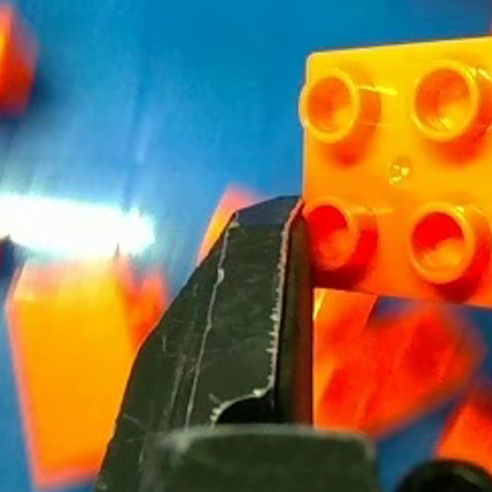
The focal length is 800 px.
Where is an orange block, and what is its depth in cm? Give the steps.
Pixel: (420, 132)
Endpoints: (425, 43), (425, 297)
Apparent size = 297 - 43 = 254 px
Actual size: about 3.3 cm
Distance from the camera = focal length * actual size / apparent size = 800 * 3.3 / 254 = 10.4 cm
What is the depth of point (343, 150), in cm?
10.9
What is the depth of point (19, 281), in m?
0.16
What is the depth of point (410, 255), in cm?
10.1
